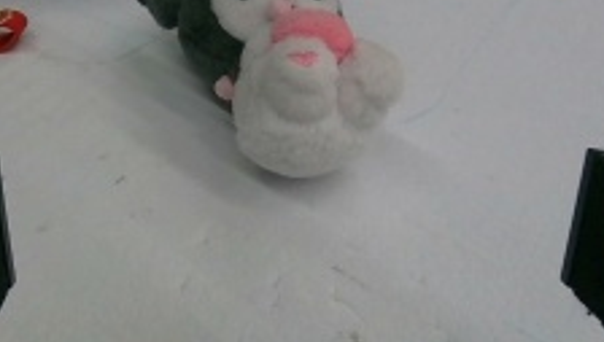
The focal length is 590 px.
1. Measured from the camera, is the spot at pixel [564, 135] farther than the spot at pixel [322, 337]? Reply YES or NO.
YES
2. The spot at pixel [152, 316]: more than 8 cm from the lens or not? Reply YES or NO.
YES
3. Which sits closer to the camera, the spot at pixel [419, 47] or the spot at pixel [475, 195], in this frame?
spot at pixel [475, 195]
4. Which is further into the scene, the spot at pixel [68, 173] or the spot at pixel [465, 22]?
spot at pixel [465, 22]
5. How distant is the spot at pixel [419, 47] from the spot at pixel [152, 316]? Answer in cm. Just the number.
18.3
6. how far between the spot at pixel [475, 195] and the spot at pixel [465, 22]
Answer in cm. Just the number.
12.2
7. what's the real distance the spot at pixel [68, 173] to the spot at pixel [322, 337]
Answer in cm. Just the number.
10.9
